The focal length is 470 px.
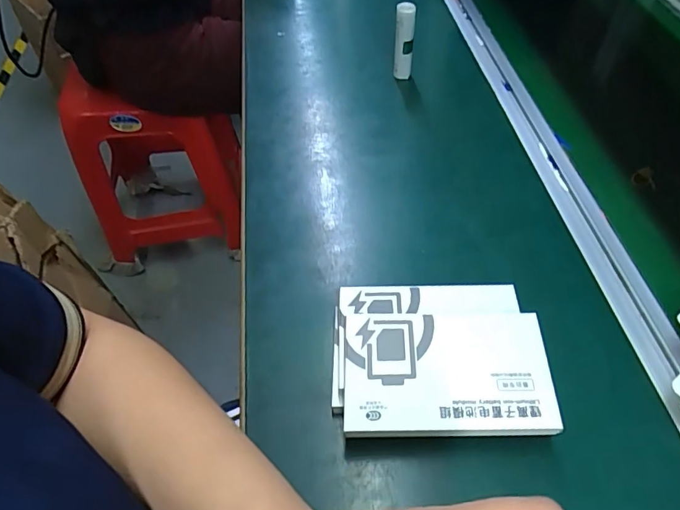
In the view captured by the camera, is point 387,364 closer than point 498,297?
Yes

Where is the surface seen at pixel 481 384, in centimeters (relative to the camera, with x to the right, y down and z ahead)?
(9.2, 8.4, 29.4)

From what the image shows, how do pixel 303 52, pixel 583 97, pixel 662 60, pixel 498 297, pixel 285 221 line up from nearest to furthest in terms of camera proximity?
pixel 498 297
pixel 285 221
pixel 303 52
pixel 662 60
pixel 583 97

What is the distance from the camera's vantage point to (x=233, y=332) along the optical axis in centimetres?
144.0

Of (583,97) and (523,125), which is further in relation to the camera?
(583,97)

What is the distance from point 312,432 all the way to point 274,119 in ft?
1.158

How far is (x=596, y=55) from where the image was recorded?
87.1 cm

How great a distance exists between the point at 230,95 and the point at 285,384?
871 millimetres

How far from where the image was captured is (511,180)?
471mm

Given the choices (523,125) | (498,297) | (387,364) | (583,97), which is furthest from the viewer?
(583,97)

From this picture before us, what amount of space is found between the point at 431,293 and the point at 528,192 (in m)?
0.182

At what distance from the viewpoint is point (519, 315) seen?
0.322m

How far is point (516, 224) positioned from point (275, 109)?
0.986 feet

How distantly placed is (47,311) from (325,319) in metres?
0.183

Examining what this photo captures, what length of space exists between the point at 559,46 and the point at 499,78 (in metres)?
0.390

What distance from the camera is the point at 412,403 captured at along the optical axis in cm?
29.0

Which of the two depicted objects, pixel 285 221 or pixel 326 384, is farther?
pixel 285 221

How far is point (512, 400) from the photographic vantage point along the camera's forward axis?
28.7 centimetres

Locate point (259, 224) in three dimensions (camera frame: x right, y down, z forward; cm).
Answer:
(-7.3, -2.8, 43.8)

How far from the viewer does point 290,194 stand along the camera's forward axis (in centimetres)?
46.4

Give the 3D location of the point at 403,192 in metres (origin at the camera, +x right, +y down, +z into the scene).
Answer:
(0.064, -0.062, 0.465)

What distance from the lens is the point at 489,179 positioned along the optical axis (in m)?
0.476

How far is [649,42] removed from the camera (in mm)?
832
